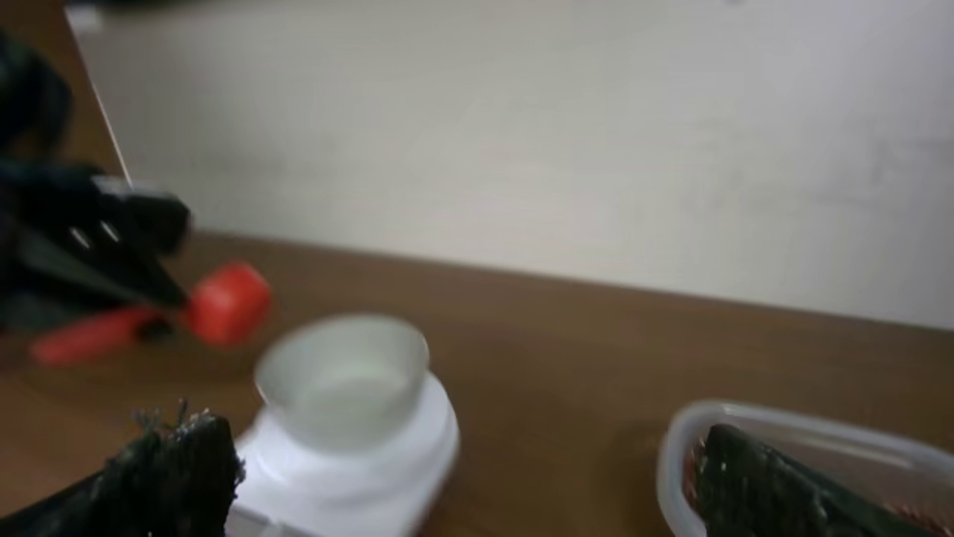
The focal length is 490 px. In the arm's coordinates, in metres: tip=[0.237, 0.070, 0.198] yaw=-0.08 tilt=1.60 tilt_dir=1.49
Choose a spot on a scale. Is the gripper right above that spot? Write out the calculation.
Scale: pixel (313, 492)
Spot straight below the gripper: below the image
Gap right in the image: about -0.110 m
Gap up in the image: about 0.148 m
Image right, in the arm's axes = (cos(yaw), sin(yaw)) = (cos(-0.08), sin(-0.08)) = (0.997, -0.080)
Image up, in the arm's axes = (-sin(yaw), cos(yaw)) = (0.080, 0.997)
Move = gap right * image right + gap up * image up = -0.110 * (0.997, -0.080) + 0.148 * (0.080, 0.997) = (-0.098, 0.156) m
New position = tip + move = (0.237, 0.070) + (-0.098, 0.156) = (0.139, 0.226) m
Distance to move = sqrt((-0.098)^2 + 0.156^2) = 0.184 m
Lined up (within 0.02 m)? 0.184 >= 0.02, so no
